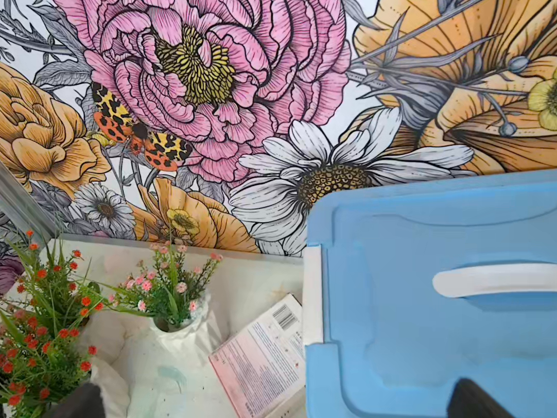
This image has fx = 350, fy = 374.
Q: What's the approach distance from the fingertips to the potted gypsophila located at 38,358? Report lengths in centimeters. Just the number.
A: 19.8
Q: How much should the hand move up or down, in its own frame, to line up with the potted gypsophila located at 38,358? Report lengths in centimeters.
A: down: 22.2
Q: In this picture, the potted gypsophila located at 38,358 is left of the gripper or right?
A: left
